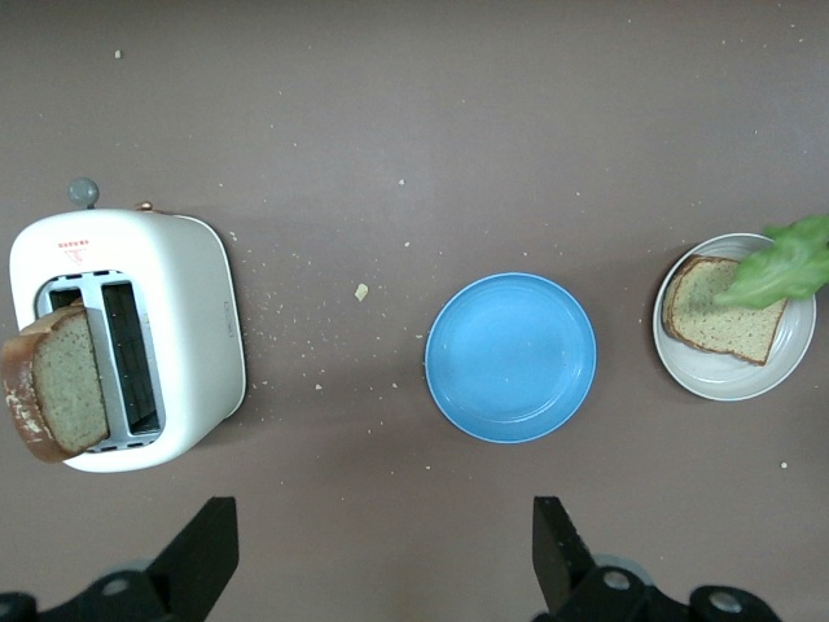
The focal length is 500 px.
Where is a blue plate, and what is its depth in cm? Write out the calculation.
Pixel: (511, 346)
Opposite edges: (425, 358), (595, 358)
Size in the image = 595 - 425 = 170 px
Actual size: about 20.0 cm
Distance from the camera = focal length * actual size / size in the image = 500 * 20.0 / 170 = 58.8 cm
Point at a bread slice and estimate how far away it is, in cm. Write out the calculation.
Pixel: (49, 368)
Opposite edges: (39, 319), (66, 459)
Size in the image = sqrt((66 - 39)^2 + (459 - 319)^2) = 143 px
Actual size: about 10.6 cm
Distance from the camera = focal length * actual size / size in the image = 500 * 10.6 / 143 = 37.1 cm
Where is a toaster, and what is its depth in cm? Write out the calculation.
Pixel: (148, 271)
Opposite edges: (107, 208), (154, 465)
Size in the image = sqrt((154 - 107)^2 + (465 - 208)^2) = 261 px
Actual size: about 21.7 cm
Distance from the camera = focal length * actual size / size in the image = 500 * 21.7 / 261 = 41.6 cm
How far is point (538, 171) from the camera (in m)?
0.578
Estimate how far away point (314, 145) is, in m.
0.560
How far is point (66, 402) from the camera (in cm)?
37.4
